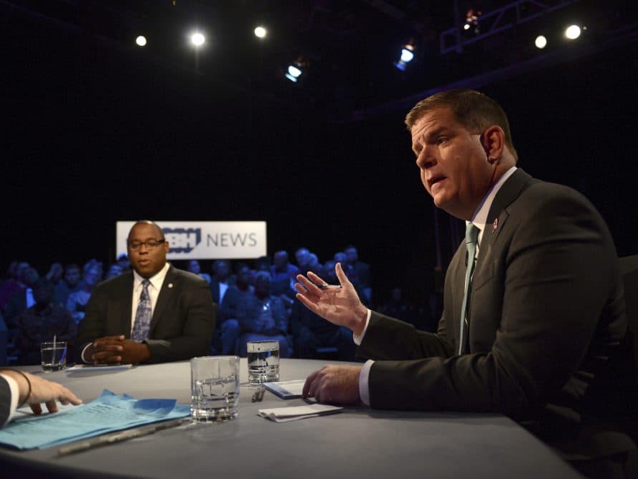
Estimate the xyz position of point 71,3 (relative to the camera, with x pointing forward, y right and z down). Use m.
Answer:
(5.30, -2.72, -2.59)

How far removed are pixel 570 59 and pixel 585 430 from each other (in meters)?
5.96

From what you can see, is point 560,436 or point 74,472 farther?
point 560,436

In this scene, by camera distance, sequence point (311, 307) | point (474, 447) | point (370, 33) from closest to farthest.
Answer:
point (474, 447), point (311, 307), point (370, 33)

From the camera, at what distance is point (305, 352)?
16.2ft

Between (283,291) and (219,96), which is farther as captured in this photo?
(219,96)

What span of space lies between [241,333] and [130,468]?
14.8 ft

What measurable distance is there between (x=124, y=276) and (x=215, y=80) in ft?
16.4

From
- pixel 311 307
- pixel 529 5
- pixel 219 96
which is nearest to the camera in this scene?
pixel 311 307

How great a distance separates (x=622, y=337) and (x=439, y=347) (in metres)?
0.50

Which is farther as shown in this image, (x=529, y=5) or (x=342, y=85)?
(x=342, y=85)

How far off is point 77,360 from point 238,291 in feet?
9.32

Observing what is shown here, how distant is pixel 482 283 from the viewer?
1.18m

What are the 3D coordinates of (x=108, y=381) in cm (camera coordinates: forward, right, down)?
(148, -65, 44)

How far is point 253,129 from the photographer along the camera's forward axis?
859 cm

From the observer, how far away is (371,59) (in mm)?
7239

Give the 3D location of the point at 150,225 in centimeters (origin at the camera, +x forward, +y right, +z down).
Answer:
(284, -100, -8)

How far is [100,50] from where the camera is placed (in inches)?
257

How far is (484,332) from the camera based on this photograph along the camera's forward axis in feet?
3.77

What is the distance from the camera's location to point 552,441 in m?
1.00

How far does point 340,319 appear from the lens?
1.40 metres

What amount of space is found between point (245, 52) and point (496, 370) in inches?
257

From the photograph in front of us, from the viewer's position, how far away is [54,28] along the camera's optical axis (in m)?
5.73
